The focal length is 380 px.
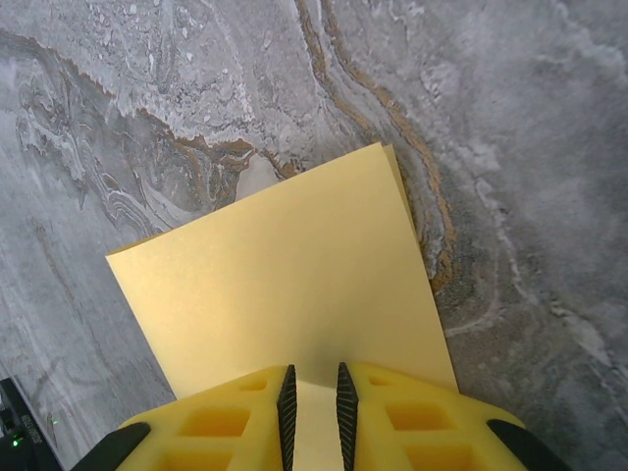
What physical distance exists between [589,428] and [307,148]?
7.5 centimetres

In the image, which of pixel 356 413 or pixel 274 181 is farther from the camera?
pixel 274 181

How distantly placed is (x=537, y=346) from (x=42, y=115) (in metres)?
0.244

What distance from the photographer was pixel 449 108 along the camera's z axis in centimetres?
6.7

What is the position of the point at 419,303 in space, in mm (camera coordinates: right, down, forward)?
(21, 14, 77)

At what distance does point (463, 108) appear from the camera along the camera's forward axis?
66 mm

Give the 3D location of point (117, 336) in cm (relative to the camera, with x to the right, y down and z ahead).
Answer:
(-10.0, 5.0, 19.1)

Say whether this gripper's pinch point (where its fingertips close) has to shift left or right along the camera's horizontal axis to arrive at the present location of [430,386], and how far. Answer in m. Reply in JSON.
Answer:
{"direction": "right", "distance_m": 0.022}

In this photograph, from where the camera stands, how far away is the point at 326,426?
100 millimetres

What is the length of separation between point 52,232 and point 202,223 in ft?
0.584

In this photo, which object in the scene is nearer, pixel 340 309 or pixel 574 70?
pixel 574 70

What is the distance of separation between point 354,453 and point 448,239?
0.150 feet

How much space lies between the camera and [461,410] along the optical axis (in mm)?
66

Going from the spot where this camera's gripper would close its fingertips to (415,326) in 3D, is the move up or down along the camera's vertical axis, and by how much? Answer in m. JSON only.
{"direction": "up", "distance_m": 0.017}

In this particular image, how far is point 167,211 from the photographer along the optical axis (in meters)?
0.137

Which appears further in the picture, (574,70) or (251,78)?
(251,78)

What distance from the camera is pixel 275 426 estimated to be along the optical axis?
67mm

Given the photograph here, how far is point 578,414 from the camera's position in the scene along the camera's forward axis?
63 mm

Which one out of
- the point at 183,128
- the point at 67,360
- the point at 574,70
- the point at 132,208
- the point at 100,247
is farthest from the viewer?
the point at 67,360

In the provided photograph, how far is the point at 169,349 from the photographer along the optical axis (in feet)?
0.411

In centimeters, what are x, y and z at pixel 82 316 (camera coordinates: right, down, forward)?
(-13.5, 4.7, 22.1)

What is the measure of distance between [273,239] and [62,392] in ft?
0.959

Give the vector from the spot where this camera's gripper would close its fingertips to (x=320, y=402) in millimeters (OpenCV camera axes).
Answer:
(0, 7, 5)

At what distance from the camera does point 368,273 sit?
0.082 metres

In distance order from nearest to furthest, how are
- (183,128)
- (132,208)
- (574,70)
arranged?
(574,70)
(183,128)
(132,208)

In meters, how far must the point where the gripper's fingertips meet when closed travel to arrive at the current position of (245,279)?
0.032

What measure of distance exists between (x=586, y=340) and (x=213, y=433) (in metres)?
0.066
